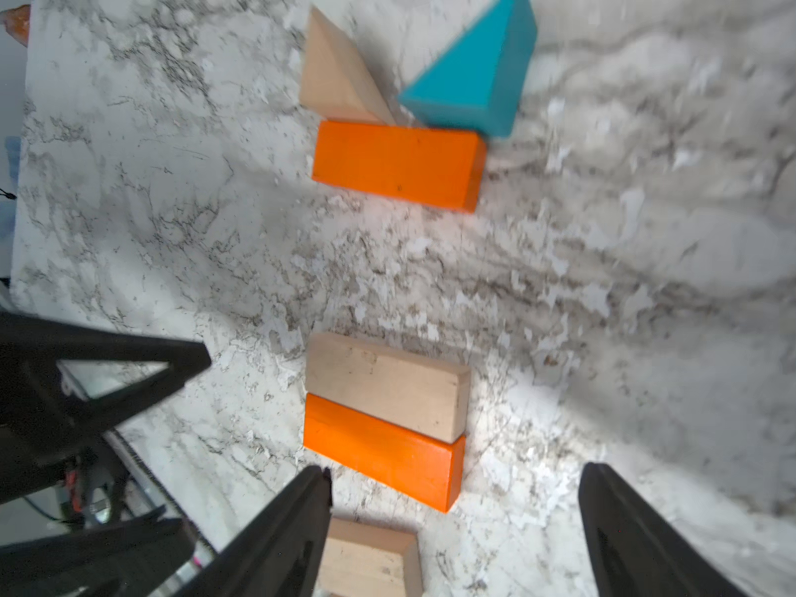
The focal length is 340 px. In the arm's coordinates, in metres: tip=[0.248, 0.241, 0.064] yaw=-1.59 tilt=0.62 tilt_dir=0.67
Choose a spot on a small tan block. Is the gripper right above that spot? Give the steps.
Small tan block: at (406, 388)
Spot straight below the gripper: (502, 421)
Gap right in the picture ≈ -0.040 m
Gap up in the picture ≈ 0.012 m
Picture right, in the arm's axes = (cos(yaw), sin(yaw)) = (cos(-1.59), sin(-1.59)) = (-0.019, -1.000)
Picture up, in the arm's axes = (-sin(yaw), cos(yaw)) = (1.000, -0.019)
Move = gap right × picture right + gap up × picture up = -0.040 × (-0.019, -1.000) + 0.012 × (1.000, -0.019) = (0.013, 0.040) m
New position = tip + move = (0.248, 0.241) + (0.013, 0.040) = (0.261, 0.281) m
Distance to move = √(0.013² + 0.040²) = 0.042 m
Lined up (within 0.02 m)? 0.042 ≥ 0.02, so no
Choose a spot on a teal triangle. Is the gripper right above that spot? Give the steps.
Teal triangle: at (466, 94)
Spot straight below the gripper: (502, 421)
Gap right in the picture ≈ -0.005 m
Gap up in the picture ≈ 0.118 m
Picture right, in the arm's axes = (cos(yaw), sin(yaw)) = (cos(-1.59), sin(-1.59)) = (-0.019, -1.000)
Picture up, in the arm's axes = (-sin(yaw), cos(yaw)) = (1.000, -0.019)
Move = gap right × picture right + gap up × picture up = -0.005 × (-0.019, -1.000) + 0.118 × (1.000, -0.019) = (0.118, 0.003) m
New position = tip + move = (0.248, 0.241) + (0.118, 0.003) = (0.366, 0.244) m
Distance to move = √(0.118² + 0.003²) = 0.118 m
Lined up (within 0.02 m)? 0.118 ≥ 0.02, so no
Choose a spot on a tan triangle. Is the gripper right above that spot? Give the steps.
Tan triangle: at (337, 88)
Spot straight below the gripper: (502, 421)
Gap right in the picture ≈ -0.066 m
Gap up in the picture ≈ 0.136 m
Picture right, in the arm's axes = (cos(yaw), sin(yaw)) = (cos(-1.59), sin(-1.59)) = (-0.019, -1.000)
Picture up, in the arm's axes = (-sin(yaw), cos(yaw)) = (1.000, -0.019)
Move = gap right × picture right + gap up × picture up = -0.066 × (-0.019, -1.000) + 0.136 × (1.000, -0.019) = (0.137, 0.063) m
New position = tip + move = (0.248, 0.241) + (0.137, 0.063) = (0.385, 0.304) m
Distance to move = √(0.137² + 0.063²) = 0.151 m
Lined up (within 0.02 m)? 0.151 ≥ 0.02, so no
